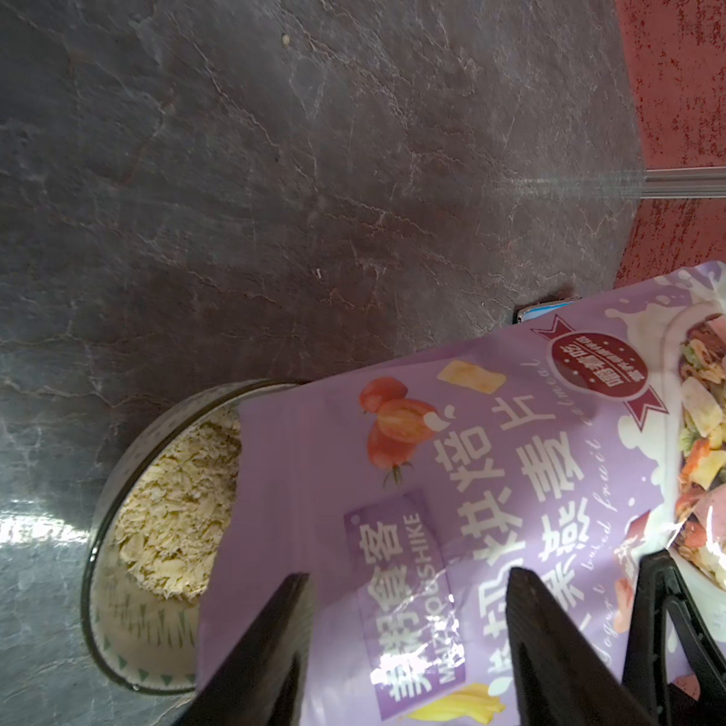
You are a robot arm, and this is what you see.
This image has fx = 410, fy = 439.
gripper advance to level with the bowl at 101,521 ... 0.9 in
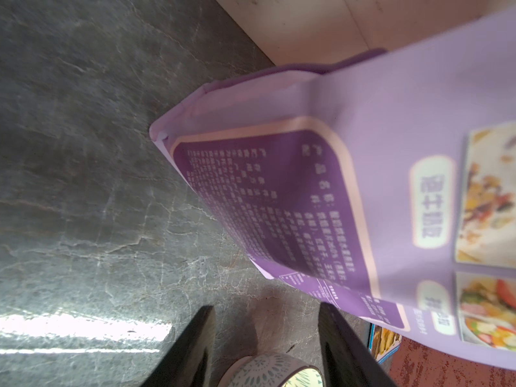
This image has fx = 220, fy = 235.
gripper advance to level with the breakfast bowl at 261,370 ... 1.3 in
